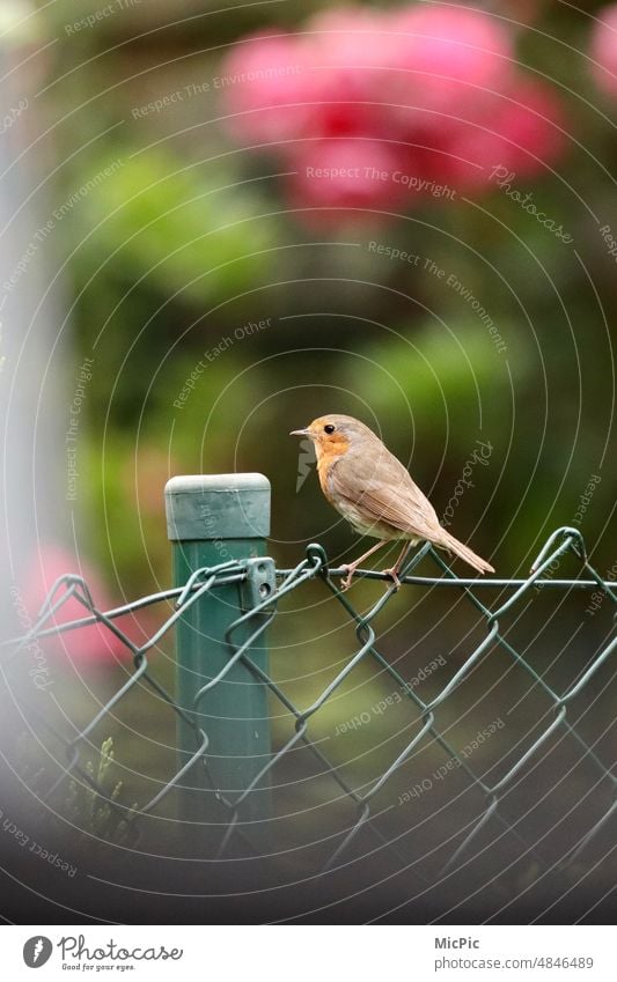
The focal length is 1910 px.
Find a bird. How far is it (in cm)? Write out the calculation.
Location: (375, 494)
Edge pixels: (313, 420), (477, 570)
Apparent span = √((477 - 313)² + (570 - 420)²) = 222 px
True span ≈ 11.6 cm
Distance = focal length · true span / apparent span = 1910 · 11.6 / 222 = 99.8 cm
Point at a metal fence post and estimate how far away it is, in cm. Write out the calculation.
Location: (207, 651)
Edge pixels: (214, 474), (225, 825)
Apparent span = √((225 - 214)² + (825 - 474)²) = 351 px
True span ≈ 14.2 cm
Distance = focal length · true span / apparent span = 1910 · 14.2 / 351 = 77.3 cm
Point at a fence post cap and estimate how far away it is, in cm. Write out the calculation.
Location: (218, 507)
Edge pixels: (166, 508), (269, 506)
Apparent span = √((269 - 166)² + (508 - 506)²) = 103 px
True span ≈ 4.1 cm
Distance = focal length · true span / apparent span = 1910 · 4.1 / 103 = 76.0 cm
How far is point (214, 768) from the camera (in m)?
0.783
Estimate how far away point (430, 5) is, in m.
1.035
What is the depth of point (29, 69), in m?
1.012
